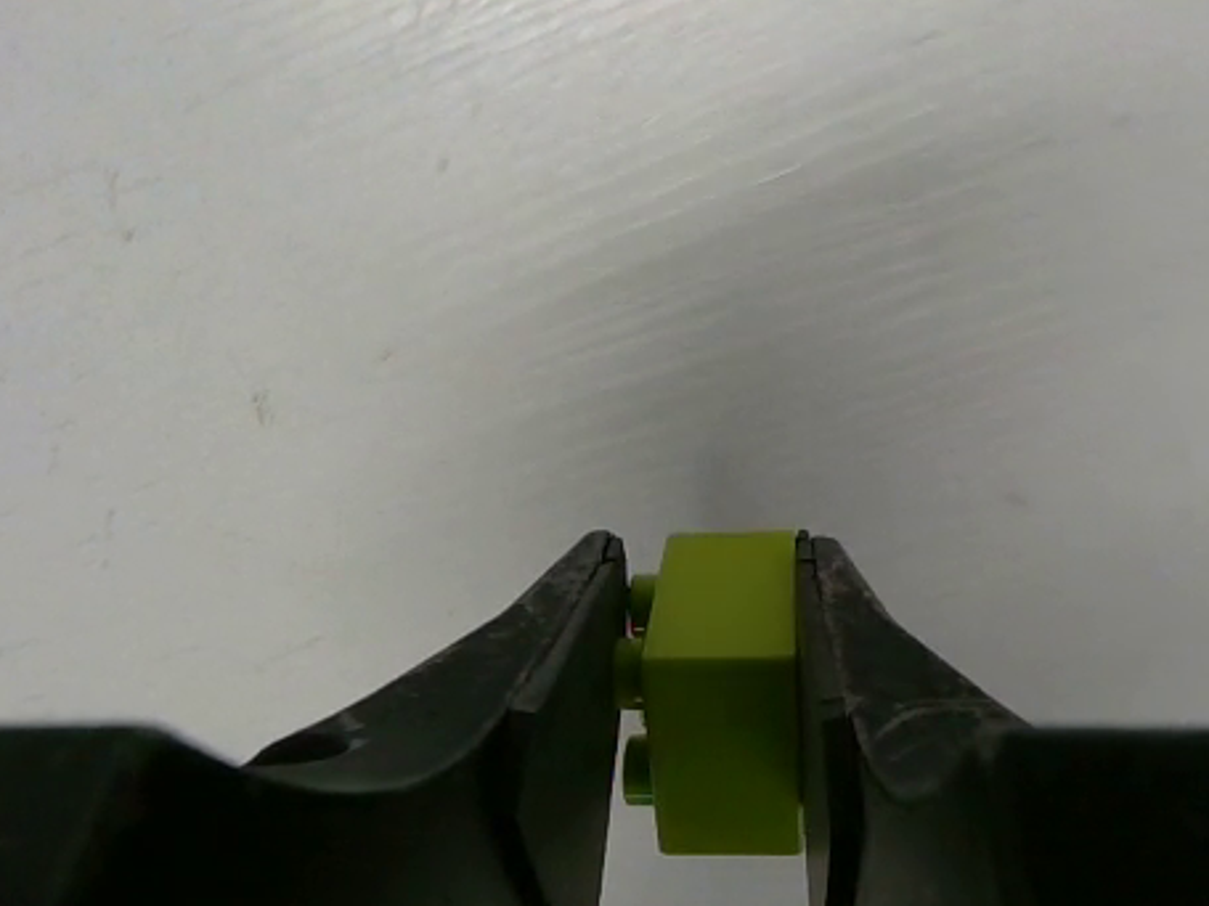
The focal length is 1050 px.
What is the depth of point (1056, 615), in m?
0.213
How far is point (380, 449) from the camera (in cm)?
19.6
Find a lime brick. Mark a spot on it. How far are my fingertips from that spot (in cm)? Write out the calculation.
Where the fingertips would meet: at (711, 558), depth: about 14.9 cm
Lime brick: at (725, 711), depth: about 12.5 cm
Forward = object depth - fingertip depth = 12.5 - 14.9 = -2.4 cm
Right of the fingertips: about 0.2 cm
Down from the fingertips: about 1.6 cm
Total distance = sqrt(forward^2 + right^2 + down^2) = sqrt((-2.4)^2 + 0.2^2 + 1.6^2) = 2.9 cm
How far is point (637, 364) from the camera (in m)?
0.192
